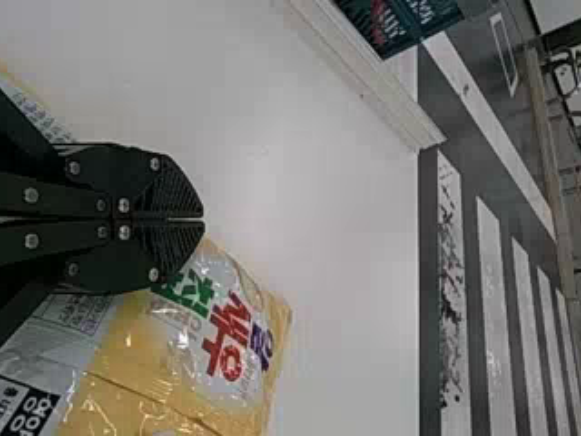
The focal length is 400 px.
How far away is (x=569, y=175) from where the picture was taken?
253.68 inches

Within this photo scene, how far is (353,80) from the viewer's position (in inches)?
17.53

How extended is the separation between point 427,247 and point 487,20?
4.230 meters

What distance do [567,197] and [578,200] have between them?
3.227ft

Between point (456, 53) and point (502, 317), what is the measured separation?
7.786 ft

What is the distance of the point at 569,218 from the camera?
5.769 m

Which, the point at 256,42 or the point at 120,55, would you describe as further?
the point at 256,42

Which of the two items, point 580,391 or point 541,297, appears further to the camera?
point 580,391

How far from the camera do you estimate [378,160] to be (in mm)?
460

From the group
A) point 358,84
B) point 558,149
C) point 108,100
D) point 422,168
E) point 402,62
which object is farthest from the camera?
point 558,149

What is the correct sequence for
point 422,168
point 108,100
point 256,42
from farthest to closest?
point 422,168, point 256,42, point 108,100

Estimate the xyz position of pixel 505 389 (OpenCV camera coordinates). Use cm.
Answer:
(157.7, 126.2, 274.9)

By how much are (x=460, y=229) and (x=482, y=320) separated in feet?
2.148

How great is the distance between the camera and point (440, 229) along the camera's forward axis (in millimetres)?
2427

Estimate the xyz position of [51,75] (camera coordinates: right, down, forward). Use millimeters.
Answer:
(-126, -76, 219)

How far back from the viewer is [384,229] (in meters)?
0.438

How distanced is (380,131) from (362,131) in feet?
0.144

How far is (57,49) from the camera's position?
22.4cm

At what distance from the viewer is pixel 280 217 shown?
32.3 cm

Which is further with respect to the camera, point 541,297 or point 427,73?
point 541,297

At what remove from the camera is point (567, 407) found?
400.1 centimetres

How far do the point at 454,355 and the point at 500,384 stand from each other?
80.3 centimetres

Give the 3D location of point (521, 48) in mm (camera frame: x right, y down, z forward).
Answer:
(4189, -3083, 6735)
